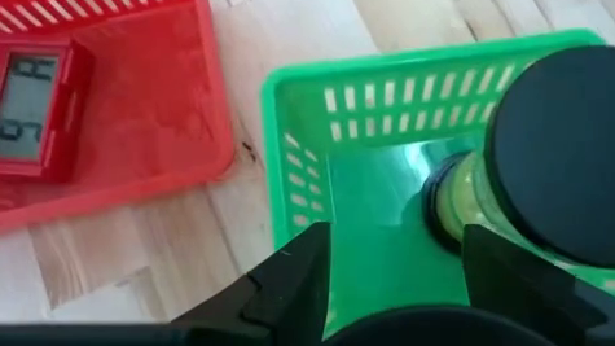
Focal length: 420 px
(1) To slide the black-lidded jar away from the centre of the photo, which side of it should you push on, right or left?
Solution: Left
(2) Would the black-lidded jar have to move rightward in the picture to reach its centre?
Solution: No
